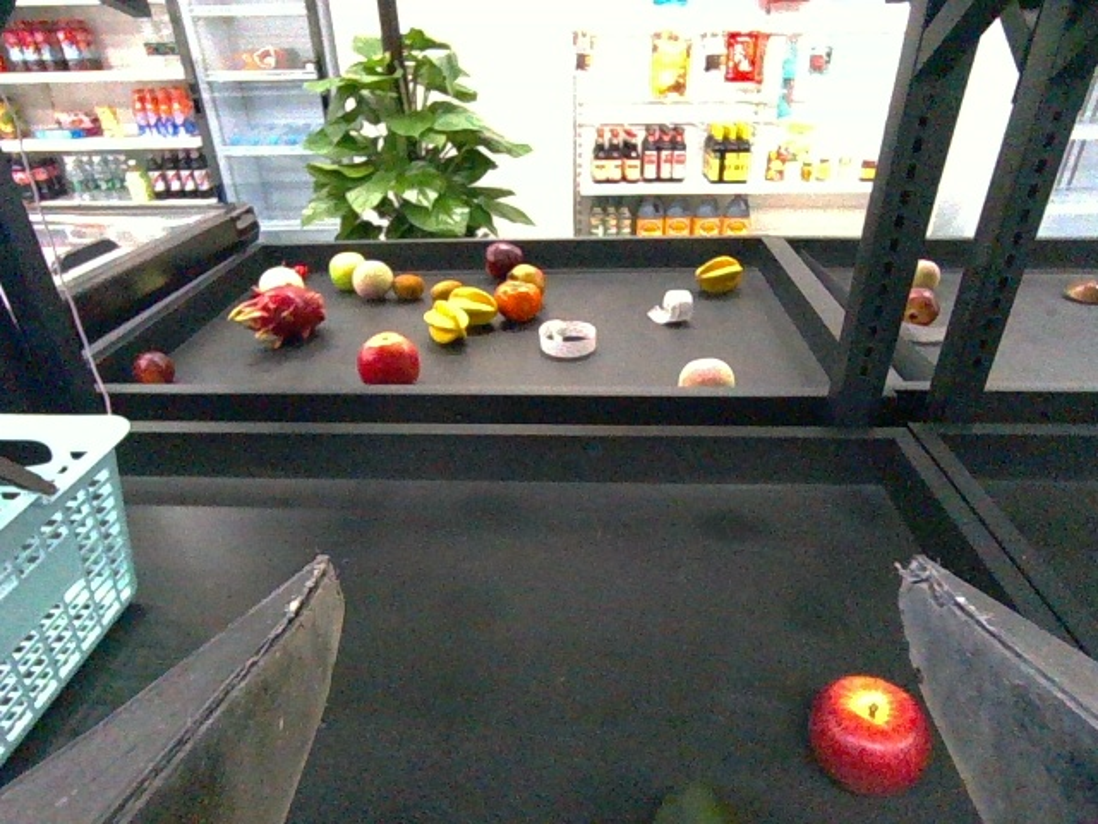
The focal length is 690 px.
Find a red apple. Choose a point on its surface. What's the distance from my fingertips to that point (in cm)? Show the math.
Where the fingertips would meet: at (603, 574), depth ≈ 10.0 cm
Red apple: at (388, 359), depth ≈ 100.2 cm
Forward = object depth − fingertip depth = 100.2 − 10.0 = 90.2 cm
Right of the fingertips ≈ -24.4 cm
Down from the fingertips ≈ -11.3 cm
Distance = √(forward² + right² + down²) = √(90.2² + (-24.4)² + (-11.3)²) = 94.1 cm
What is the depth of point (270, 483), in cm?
83.4
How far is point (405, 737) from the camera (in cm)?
54.1
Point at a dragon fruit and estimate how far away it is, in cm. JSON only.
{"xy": [282, 315], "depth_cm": 113.4}
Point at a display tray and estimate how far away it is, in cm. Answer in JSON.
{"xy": [774, 352], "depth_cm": 112.8}
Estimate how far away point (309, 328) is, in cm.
118.8
